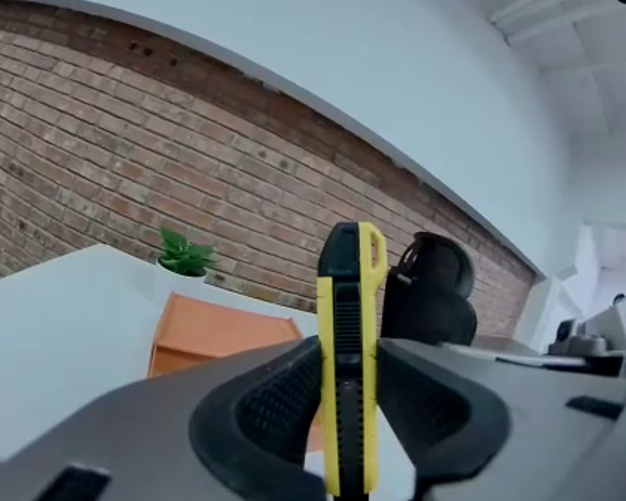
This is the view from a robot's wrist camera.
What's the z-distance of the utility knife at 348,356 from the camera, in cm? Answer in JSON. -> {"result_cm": 11.0}
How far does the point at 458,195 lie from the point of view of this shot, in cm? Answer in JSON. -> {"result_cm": 91.5}
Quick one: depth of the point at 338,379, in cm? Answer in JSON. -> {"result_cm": 11.0}
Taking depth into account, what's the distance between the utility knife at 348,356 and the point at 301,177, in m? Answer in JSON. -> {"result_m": 0.792}
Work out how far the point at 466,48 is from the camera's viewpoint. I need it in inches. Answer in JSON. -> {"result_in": 30.2}
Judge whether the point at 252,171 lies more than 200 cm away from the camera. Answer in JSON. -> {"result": false}
